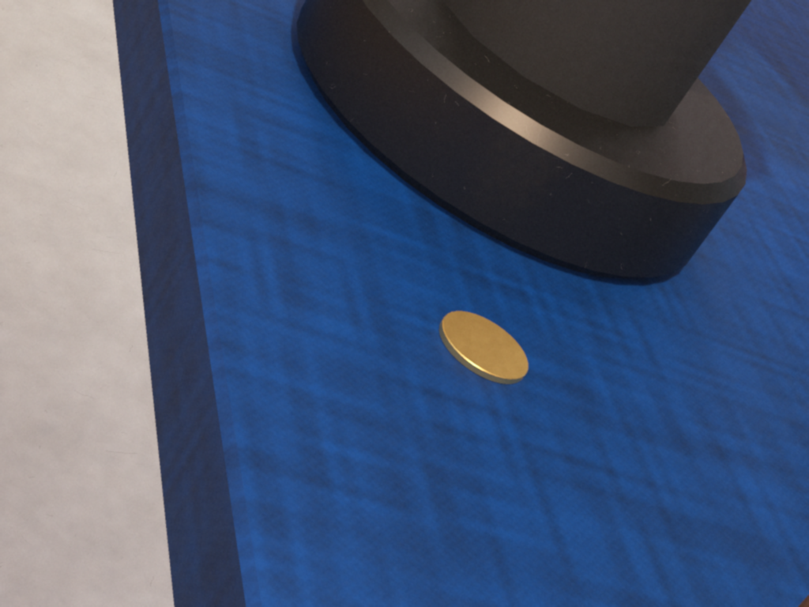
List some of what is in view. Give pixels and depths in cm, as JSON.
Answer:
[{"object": "coin", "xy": [483, 347], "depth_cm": 40.9}]

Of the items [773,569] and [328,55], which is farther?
[328,55]

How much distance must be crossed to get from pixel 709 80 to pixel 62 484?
806 millimetres

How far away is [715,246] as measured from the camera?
0.54 m

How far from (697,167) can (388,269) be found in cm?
11.1

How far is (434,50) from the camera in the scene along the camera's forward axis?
450 millimetres

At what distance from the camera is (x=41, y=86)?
1.81 meters

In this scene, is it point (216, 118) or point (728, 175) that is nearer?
point (216, 118)

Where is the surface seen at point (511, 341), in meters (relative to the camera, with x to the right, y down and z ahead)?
(0.026, 0.009, 0.419)

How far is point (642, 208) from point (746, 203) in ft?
0.45

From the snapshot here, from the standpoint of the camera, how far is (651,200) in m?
0.46

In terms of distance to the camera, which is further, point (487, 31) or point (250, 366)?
point (487, 31)

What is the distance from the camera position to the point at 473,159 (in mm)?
450

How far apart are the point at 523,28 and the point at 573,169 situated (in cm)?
4.4

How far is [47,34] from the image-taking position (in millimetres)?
1910

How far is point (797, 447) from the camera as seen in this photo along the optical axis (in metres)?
0.46

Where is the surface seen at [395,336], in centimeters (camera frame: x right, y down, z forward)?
(-0.2, 0.8, 39.7)

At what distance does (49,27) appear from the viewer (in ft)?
6.32
